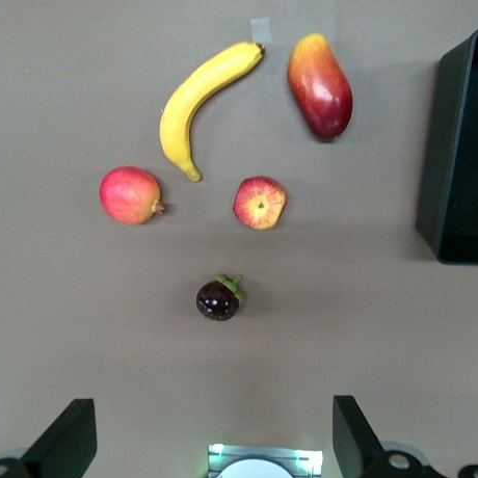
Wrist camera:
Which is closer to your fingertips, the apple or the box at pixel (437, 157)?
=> The apple.
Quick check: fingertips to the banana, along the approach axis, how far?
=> ~0.359 m.
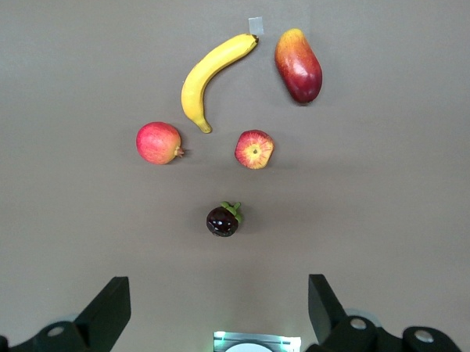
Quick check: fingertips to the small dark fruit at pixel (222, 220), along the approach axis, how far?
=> ~0.393 m.
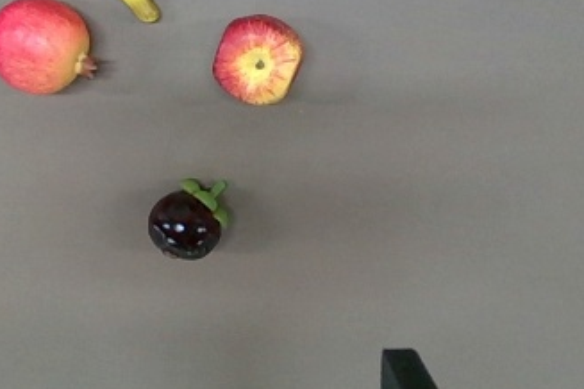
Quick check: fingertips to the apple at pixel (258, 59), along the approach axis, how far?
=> ~0.356 m.
